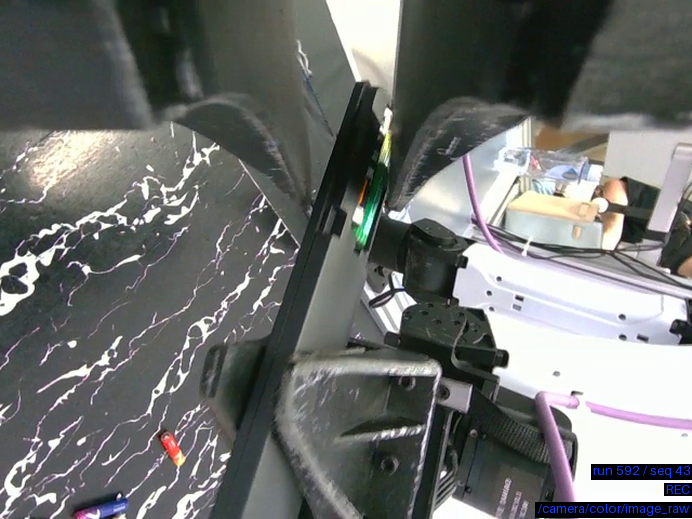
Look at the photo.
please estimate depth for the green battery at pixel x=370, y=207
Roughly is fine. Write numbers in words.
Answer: Fourteen centimetres.
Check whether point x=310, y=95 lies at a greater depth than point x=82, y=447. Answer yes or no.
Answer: Yes.
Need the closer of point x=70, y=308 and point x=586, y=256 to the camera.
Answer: Point x=70, y=308.
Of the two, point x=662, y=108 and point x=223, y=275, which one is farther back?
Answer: Point x=223, y=275.
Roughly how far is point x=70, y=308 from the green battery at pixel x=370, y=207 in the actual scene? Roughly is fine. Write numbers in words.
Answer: Twenty-seven centimetres.
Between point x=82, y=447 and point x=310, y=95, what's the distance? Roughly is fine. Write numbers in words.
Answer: Thirty-seven centimetres.
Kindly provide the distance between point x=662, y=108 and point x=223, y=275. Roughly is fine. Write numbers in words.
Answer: Thirty-nine centimetres.
